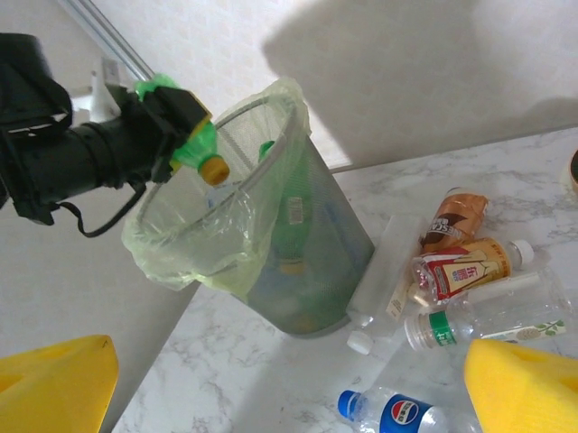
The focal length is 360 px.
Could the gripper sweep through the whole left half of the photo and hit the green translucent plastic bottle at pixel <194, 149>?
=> yes
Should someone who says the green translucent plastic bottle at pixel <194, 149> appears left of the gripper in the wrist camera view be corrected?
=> no
